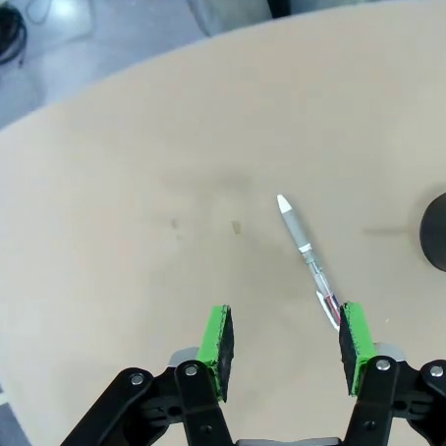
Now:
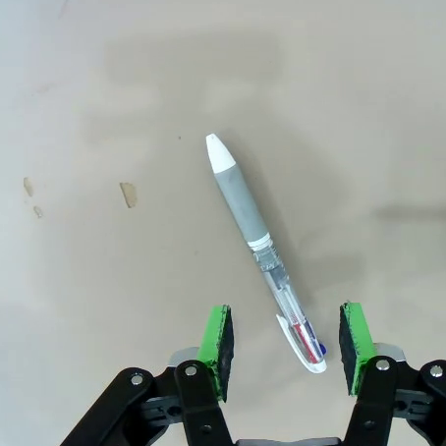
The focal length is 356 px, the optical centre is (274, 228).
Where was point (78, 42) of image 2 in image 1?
[208, 147]
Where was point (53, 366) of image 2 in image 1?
[168, 344]
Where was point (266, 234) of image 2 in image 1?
[308, 243]
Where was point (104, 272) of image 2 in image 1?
[218, 271]
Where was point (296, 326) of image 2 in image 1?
[328, 298]
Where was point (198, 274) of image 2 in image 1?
[272, 270]
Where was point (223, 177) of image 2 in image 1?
[286, 214]
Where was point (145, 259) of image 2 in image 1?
[243, 262]
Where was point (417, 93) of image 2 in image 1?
[378, 167]
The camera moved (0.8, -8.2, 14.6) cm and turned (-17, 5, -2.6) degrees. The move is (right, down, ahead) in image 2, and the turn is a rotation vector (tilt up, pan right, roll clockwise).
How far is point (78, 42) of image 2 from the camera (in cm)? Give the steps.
Match in image 1: (208, 147)
Lens distortion: too large to triangulate
Estimated depth ~ 12.9 cm
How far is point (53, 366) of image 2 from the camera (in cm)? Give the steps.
Match in image 1: (168, 344)
Lens distortion: too large to triangulate
Estimated depth ~ 19.0 cm
